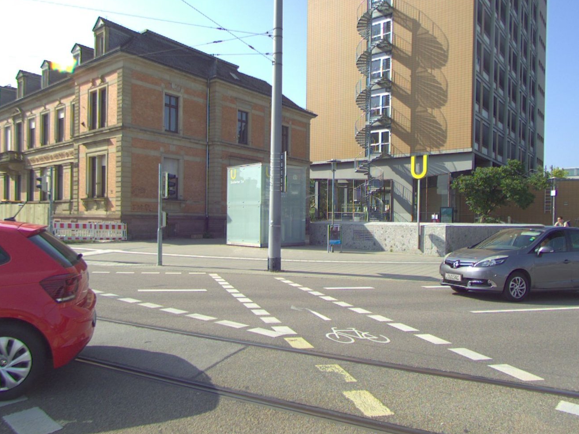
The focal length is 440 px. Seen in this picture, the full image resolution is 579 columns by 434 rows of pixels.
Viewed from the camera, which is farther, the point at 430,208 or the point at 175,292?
the point at 430,208

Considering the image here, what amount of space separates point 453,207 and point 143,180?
2633 cm

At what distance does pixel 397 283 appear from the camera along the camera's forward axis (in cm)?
1239

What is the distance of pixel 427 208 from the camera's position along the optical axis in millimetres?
47693

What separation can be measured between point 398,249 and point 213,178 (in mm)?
14401

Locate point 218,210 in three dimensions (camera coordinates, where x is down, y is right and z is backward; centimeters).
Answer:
(-44, -504, -3077)

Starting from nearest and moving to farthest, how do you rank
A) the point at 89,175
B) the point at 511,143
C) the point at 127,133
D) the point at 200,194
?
the point at 127,133 < the point at 89,175 < the point at 200,194 < the point at 511,143

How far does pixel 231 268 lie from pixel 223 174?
17644 mm

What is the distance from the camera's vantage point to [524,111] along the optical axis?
2383 inches

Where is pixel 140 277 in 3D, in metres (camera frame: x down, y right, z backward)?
(1.58, -4.02, -11.58)

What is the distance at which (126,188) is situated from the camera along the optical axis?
25646 millimetres

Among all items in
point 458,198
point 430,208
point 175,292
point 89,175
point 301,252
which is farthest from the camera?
point 430,208

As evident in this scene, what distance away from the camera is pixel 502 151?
51.1m

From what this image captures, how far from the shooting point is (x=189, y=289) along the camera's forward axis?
962 cm

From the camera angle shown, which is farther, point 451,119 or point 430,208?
point 430,208

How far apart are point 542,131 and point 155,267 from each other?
72.3 m

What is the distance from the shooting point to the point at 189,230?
29.5 m

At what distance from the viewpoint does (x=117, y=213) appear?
83.9 feet

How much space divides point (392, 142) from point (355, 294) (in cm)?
3756

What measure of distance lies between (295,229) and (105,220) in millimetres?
11968

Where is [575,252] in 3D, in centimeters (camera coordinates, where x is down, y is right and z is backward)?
(76, 623, -1023)

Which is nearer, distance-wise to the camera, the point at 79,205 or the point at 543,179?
the point at 79,205

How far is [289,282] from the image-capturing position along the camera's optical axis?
38.2 feet
